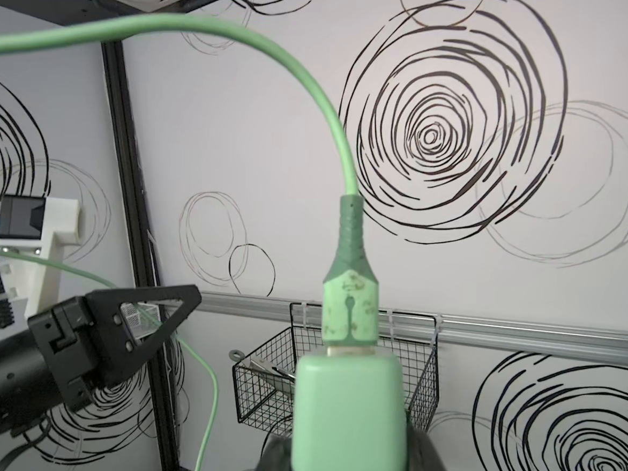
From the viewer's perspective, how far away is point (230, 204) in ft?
2.423

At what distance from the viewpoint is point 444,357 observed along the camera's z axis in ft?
1.805

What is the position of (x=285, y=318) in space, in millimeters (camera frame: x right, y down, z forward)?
(-53, 154, 712)

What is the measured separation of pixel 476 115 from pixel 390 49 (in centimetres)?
15.5

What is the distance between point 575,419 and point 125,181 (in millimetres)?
934

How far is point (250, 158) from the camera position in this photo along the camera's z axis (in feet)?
2.259

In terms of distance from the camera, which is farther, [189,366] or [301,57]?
[189,366]

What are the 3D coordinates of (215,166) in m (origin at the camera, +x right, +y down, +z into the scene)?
(-0.193, -0.127, 0.741)

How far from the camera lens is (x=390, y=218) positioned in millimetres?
559

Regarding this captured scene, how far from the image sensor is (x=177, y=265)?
0.861m

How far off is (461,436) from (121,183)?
83.4cm

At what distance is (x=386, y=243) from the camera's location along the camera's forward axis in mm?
570

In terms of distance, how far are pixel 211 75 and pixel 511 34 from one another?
0.518 meters

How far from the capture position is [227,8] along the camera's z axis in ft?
2.163

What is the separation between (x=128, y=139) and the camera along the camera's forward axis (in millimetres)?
839

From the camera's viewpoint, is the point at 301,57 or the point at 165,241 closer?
the point at 301,57

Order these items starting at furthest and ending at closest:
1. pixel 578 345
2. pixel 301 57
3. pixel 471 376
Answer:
pixel 301 57, pixel 471 376, pixel 578 345

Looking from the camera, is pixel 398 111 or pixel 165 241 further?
pixel 165 241

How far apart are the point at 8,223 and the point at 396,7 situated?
1.635 feet

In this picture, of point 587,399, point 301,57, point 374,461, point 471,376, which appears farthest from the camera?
point 301,57

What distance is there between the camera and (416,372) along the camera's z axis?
0.546m

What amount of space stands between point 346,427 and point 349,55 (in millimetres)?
562

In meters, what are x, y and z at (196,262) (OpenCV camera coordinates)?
(-0.257, 0.058, 0.824)
